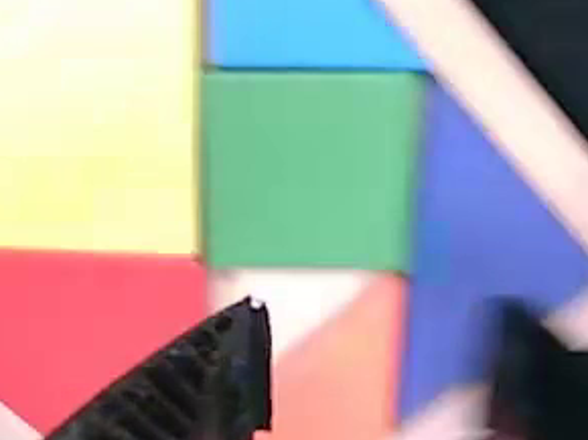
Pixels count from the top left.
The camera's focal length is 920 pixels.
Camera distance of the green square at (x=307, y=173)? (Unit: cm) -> The range from the camera to the green square at (x=307, y=173) is 15.3 cm.
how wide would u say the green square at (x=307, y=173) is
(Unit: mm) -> Edge to edge, the green square at (x=307, y=173) spans 35 mm.
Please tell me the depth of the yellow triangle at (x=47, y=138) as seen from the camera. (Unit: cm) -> The depth of the yellow triangle at (x=47, y=138) is 15.5 cm.
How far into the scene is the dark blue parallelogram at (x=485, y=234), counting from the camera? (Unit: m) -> The dark blue parallelogram at (x=485, y=234) lies at roughly 0.157 m from the camera.
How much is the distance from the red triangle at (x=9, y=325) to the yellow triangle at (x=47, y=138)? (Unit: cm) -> As the crow flies, the red triangle at (x=9, y=325) to the yellow triangle at (x=47, y=138) is 3.7 cm.
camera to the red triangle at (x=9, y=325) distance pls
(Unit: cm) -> In this image, the depth of the red triangle at (x=9, y=325) is roughly 16.9 cm.
